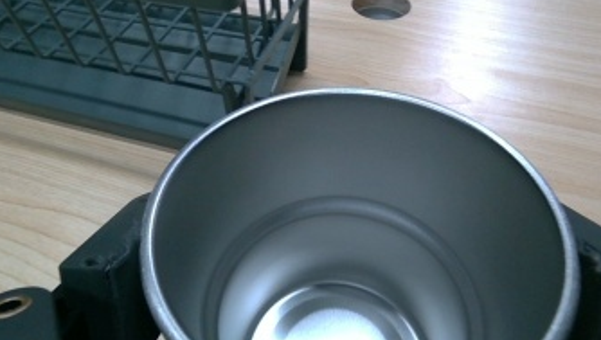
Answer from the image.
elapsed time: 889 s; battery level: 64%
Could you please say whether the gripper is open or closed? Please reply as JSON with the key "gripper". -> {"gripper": "open"}
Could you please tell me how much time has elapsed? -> 889 s
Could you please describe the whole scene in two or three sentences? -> A round, open metal container with a shiny rim fills the foreground, seen from above, with black gripper parts on either side of it. Behind it, a dark wire rack or basket with a solid tray-like base sits on a light wood-grain surface. There is also a round hole in the surface near the top of the view.
Estimate how far from the lens the spot at 423,18 is. [mm] -> Along the camera's viewing axis, the spot at 423,18 is 320 mm out.
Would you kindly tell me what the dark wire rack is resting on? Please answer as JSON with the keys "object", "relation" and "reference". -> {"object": "dark wire rack", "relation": "on", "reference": "light wood-grain surface"}
How far is the shiny metal cup at pixel 348,191 from me, looking through this camera? [mm] -> Along the camera's viewing axis, the shiny metal cup at pixel 348,191 is 110 mm out.
What depth does the camera see the basket at pixel 105,103 at? [mm] -> The basket at pixel 105,103 has a depth from the camera of 241 mm.
What's the camera's distance to the spot at 459,211? [mm] -> The spot at 459,211 has a depth from the camera of 93 mm.
